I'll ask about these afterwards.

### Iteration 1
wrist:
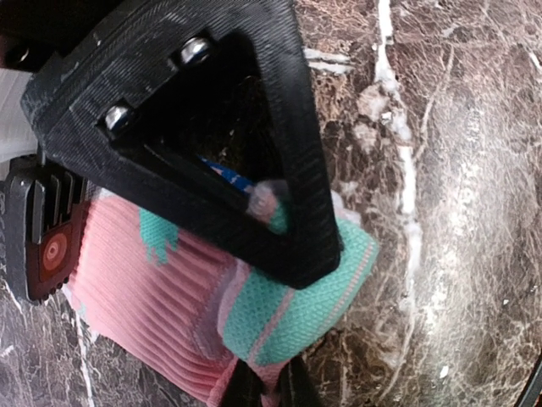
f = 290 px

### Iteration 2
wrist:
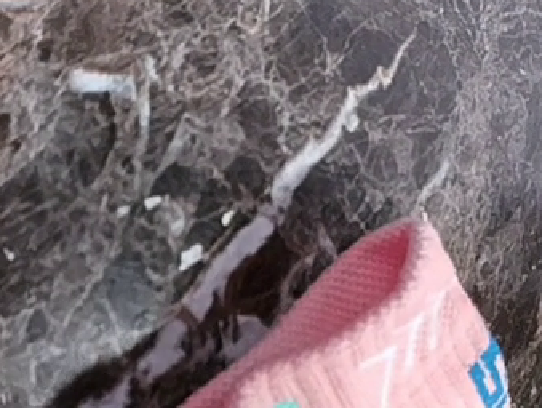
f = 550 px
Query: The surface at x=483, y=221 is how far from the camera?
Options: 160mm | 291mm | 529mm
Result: 160mm
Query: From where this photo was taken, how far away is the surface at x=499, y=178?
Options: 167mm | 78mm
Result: 167mm
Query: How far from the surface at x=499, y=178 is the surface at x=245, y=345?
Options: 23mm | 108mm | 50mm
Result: 108mm

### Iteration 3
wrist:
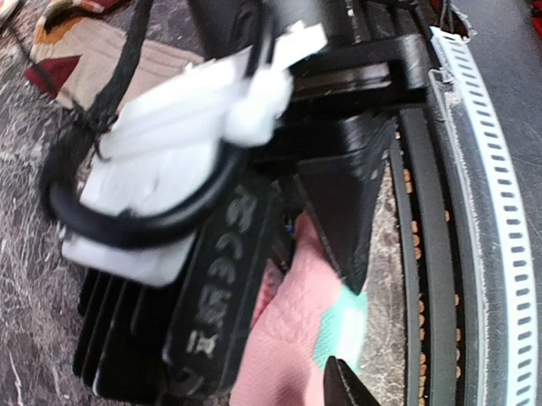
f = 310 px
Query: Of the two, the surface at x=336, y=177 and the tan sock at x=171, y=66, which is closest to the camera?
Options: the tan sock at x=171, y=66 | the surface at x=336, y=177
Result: the surface at x=336, y=177
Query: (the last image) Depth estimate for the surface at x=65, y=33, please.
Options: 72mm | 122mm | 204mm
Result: 204mm
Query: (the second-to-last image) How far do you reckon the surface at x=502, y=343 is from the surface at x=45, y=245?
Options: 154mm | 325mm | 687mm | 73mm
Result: 154mm
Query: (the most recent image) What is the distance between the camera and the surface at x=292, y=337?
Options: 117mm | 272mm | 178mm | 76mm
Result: 117mm
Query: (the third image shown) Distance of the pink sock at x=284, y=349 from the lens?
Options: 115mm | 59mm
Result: 115mm
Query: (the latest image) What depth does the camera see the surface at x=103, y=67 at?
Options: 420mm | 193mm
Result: 193mm
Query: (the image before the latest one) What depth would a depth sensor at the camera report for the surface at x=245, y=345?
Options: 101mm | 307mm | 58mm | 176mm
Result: 101mm
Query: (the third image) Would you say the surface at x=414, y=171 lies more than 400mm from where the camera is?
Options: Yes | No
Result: No
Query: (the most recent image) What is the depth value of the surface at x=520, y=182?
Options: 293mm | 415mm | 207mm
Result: 207mm
